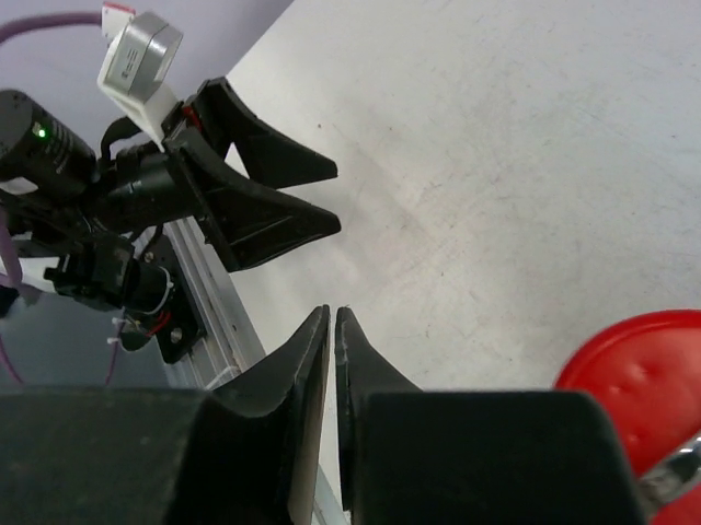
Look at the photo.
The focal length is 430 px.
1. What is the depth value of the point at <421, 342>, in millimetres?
387 millimetres
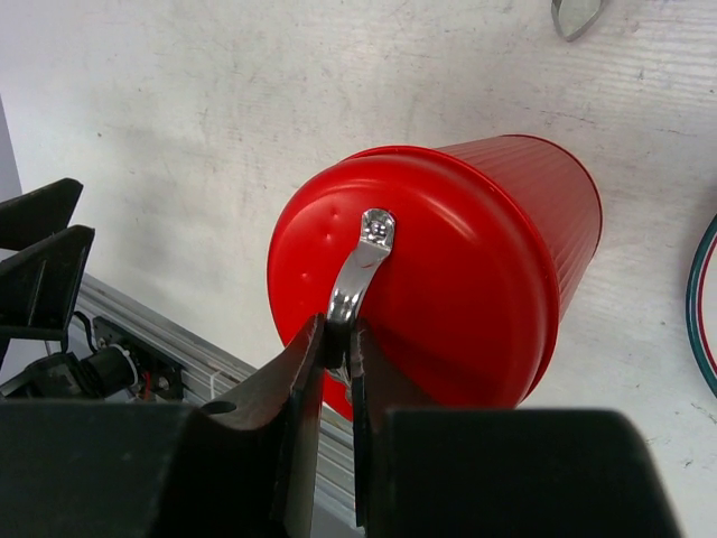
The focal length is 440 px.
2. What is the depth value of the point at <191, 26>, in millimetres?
380 millimetres
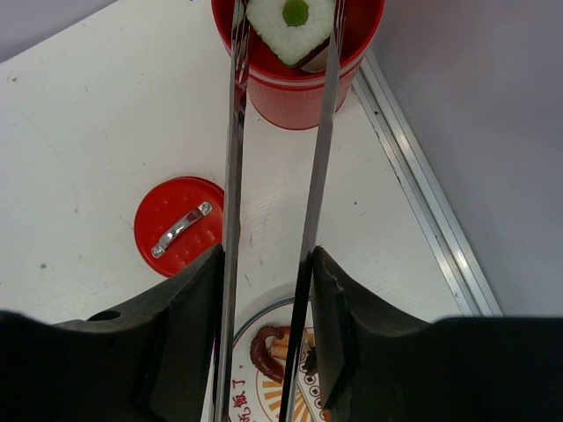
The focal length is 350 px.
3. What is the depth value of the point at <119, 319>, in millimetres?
71 millimetres
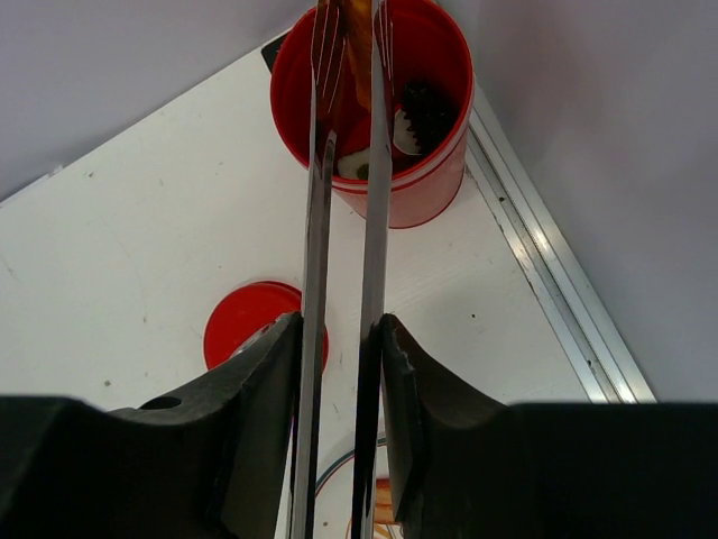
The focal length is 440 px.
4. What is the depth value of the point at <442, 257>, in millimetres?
364 millimetres
